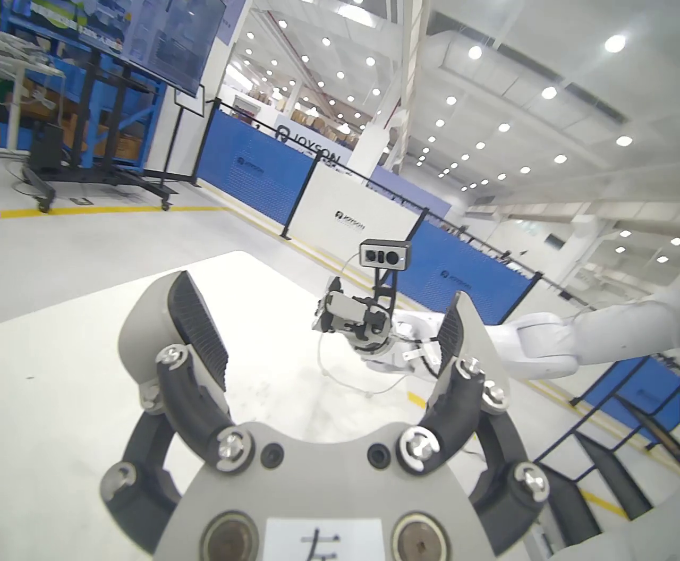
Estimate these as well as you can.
- Compute the depth of the spot at pixel x=239, y=168 in camera coordinates. Answer in m. Answer in JSON.
- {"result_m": 3.26}
- What is the depth value of the spot at pixel x=121, y=119 in m? Answer in JSON.
- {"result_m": 2.38}
- Is the spot at pixel x=583, y=99 nearer the camera than the spot at pixel x=348, y=331, or is it the reverse? Answer in JSON.
- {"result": "spot at pixel x=348, y=331"}
- From the camera, how far is the spot at pixel x=245, y=6 in m? Answer in JSON.
- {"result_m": 2.69}
- Work out how far the spot at pixel x=212, y=219 is from the camera's viewpoint. Answer in m. Answer in JSON.
- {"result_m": 2.74}
- Camera distance of the spot at pixel x=448, y=190 in m? Answer in JSON.
- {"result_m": 6.29}
